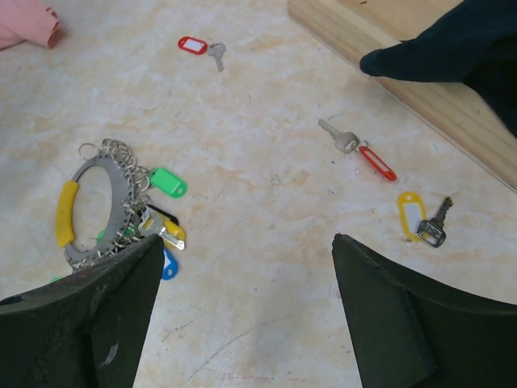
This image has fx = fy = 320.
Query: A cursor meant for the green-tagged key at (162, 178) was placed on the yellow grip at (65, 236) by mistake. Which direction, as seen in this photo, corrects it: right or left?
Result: Right.
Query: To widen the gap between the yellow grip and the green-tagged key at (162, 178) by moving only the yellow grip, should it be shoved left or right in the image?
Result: Left.
